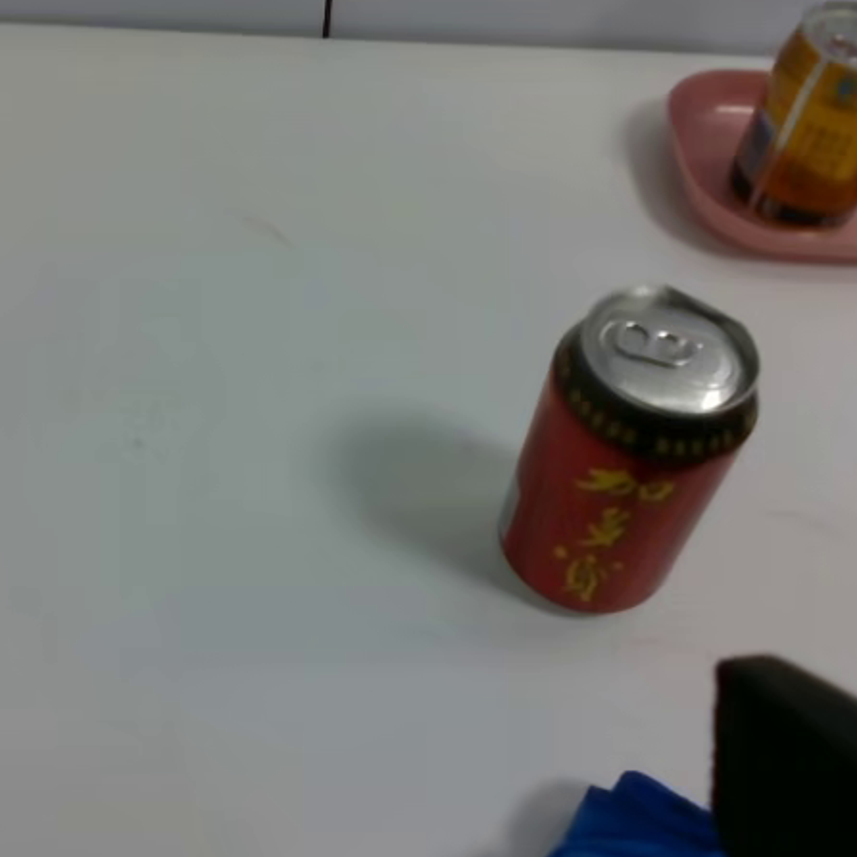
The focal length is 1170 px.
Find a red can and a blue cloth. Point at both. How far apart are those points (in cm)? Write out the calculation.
Red can: at (631, 462), depth ≈ 37.4 cm
Blue cloth: at (631, 846), depth ≈ 36.6 cm
Difference across the image ≈ 11.9 cm
Depth difference = 37.4 - 36.6 = 0.8 cm
Total distance = √(difference across the image² + depth difference²) = √(11.9² + 0.8²) = 11.9 cm
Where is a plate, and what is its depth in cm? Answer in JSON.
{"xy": [698, 133], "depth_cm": 66.2}
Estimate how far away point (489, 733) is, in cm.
41.1
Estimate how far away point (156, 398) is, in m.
0.507
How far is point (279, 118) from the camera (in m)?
0.649
